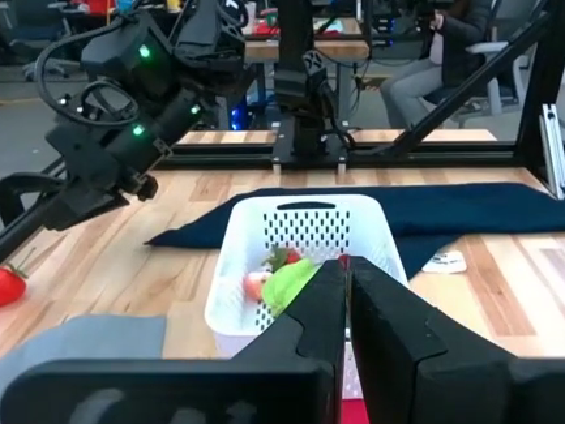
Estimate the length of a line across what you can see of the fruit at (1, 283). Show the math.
True span ~ 3.8 cm
Edge pixels: (1, 268), (1, 305)
Span in the image = 305 - 268 = 37 px
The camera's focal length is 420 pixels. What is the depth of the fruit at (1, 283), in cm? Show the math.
Depth = focal length * true span / span in the image = 420 * 3.8 / 37 = 43.1 cm
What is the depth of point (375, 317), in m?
0.076
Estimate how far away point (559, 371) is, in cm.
3.4
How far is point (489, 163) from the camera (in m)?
0.696
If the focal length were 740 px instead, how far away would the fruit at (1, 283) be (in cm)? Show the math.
Depth = focal length * true span / span in the image = 740 * 3.8 / 37 = 76.0 cm
